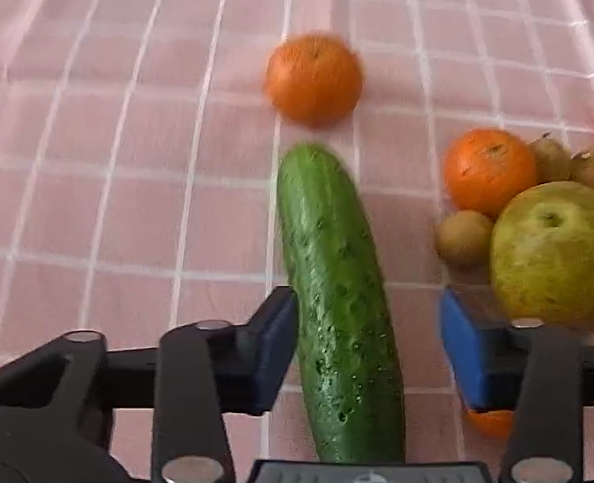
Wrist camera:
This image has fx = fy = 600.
### In terms of depth, which comes first from the camera: the cucumber at pixel 340,303 or point 551,81?
the cucumber at pixel 340,303

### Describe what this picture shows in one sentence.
A black gripper with blue pads is positioned around a green cucumber on a pink cloth with white grid lines, with orange fruits, a yellow-green fruit and some small brown round items nearby.

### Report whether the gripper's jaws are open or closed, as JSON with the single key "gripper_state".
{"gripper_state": "open"}

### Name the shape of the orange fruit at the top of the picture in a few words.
Round, slightly flattened

